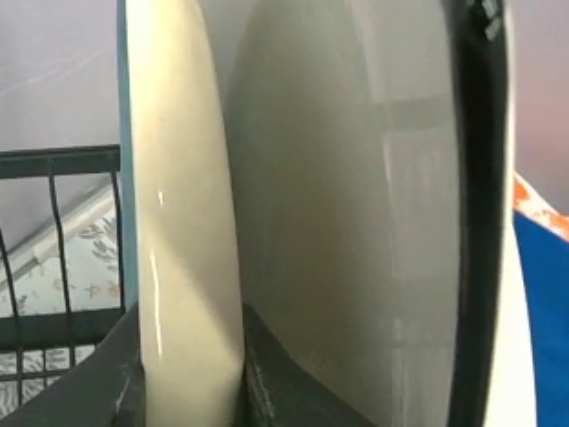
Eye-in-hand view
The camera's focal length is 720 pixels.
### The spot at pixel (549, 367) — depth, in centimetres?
43.7 centimetres

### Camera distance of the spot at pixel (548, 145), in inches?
23.1 inches

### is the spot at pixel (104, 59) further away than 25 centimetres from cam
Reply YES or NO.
YES

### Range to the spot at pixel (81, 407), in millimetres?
86 millimetres

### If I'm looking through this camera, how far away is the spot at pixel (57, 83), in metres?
0.473 metres

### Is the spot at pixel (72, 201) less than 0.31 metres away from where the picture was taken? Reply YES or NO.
NO

